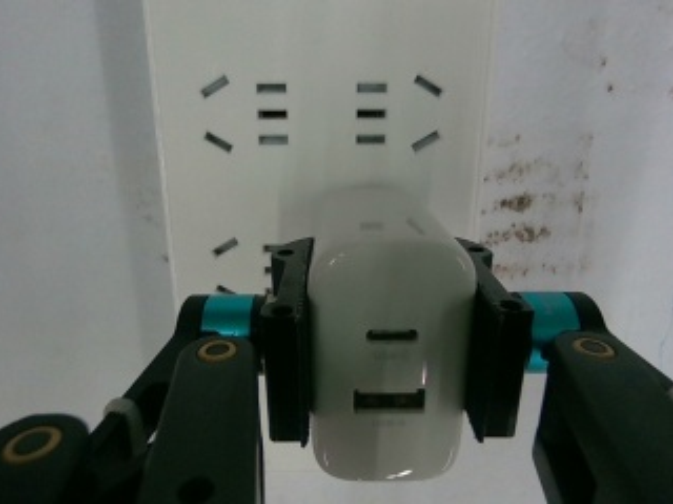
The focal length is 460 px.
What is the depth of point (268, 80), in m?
0.115
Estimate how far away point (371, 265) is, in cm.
7.9
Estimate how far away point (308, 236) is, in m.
0.125
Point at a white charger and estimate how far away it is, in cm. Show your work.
Position in the image: (390, 271)
Edge pixels: (312, 333), (467, 333)
Size in pixels = 467 - 312 = 155 px
Real size ≈ 2.8 cm
Depth = focal length · real size / size in pixels = 460 · 2.8 / 155 = 8.3 cm
